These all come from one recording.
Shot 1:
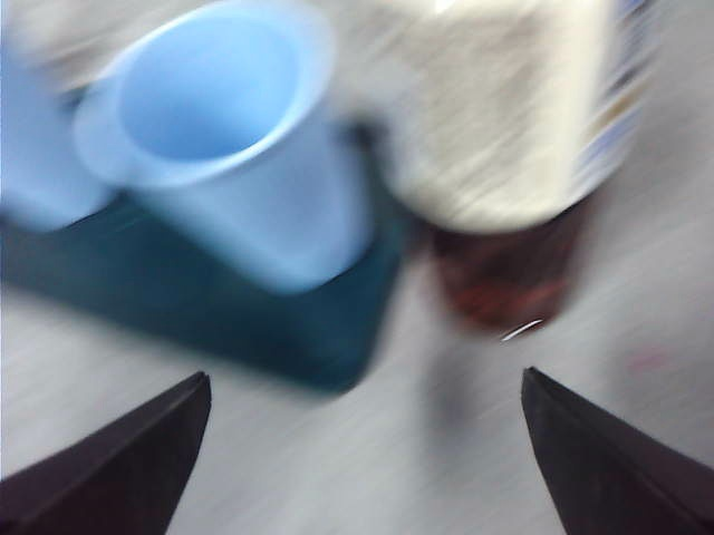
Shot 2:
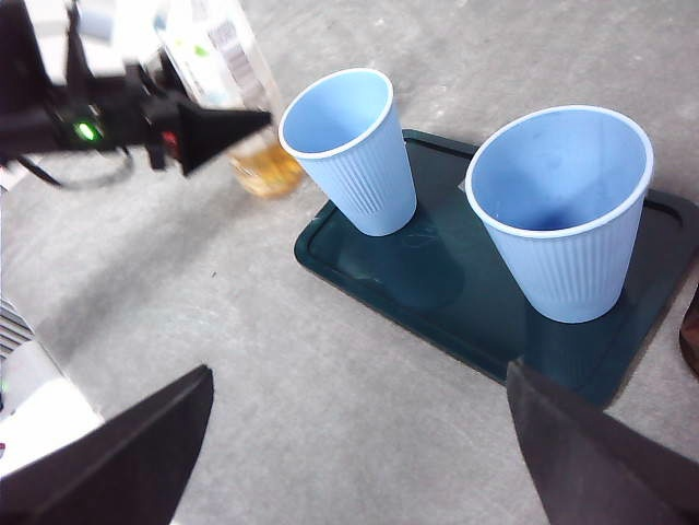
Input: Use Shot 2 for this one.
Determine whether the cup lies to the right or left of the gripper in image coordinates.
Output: right
